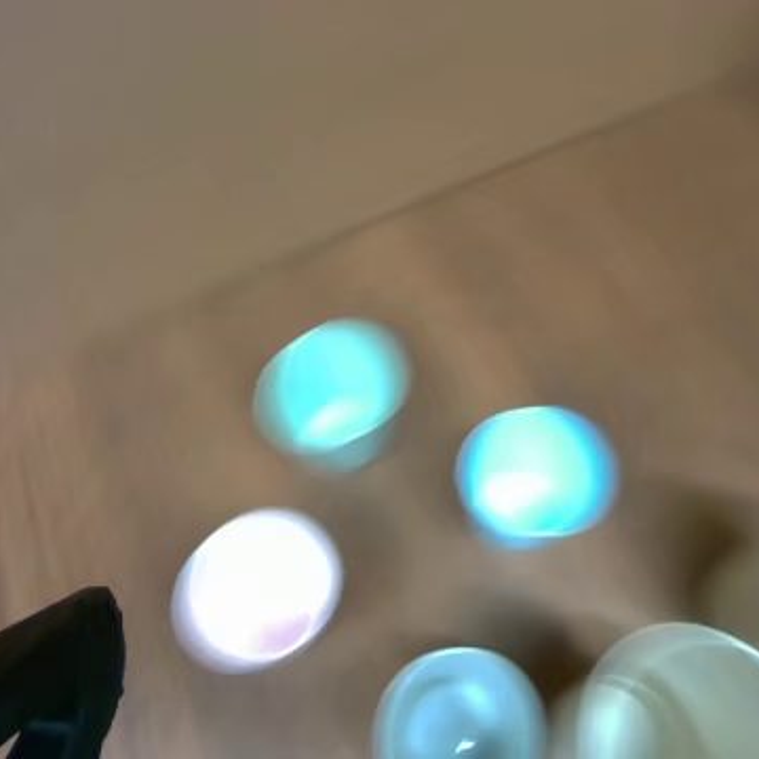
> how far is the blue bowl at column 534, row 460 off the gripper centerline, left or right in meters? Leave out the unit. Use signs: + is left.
-0.042
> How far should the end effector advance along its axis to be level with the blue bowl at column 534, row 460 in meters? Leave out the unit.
0.283
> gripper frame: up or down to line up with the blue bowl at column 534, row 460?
down
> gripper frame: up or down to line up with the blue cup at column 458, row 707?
down
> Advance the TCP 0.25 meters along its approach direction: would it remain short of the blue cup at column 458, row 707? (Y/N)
N.
